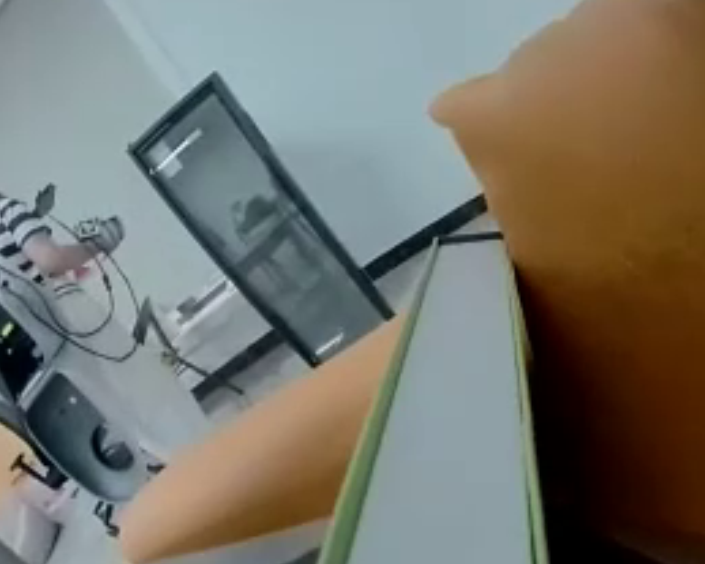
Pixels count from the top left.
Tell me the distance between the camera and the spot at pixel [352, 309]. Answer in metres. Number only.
1.64
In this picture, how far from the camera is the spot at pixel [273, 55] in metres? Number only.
1.79
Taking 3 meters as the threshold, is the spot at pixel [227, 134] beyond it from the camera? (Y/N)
N
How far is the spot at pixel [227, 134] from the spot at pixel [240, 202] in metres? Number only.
0.24
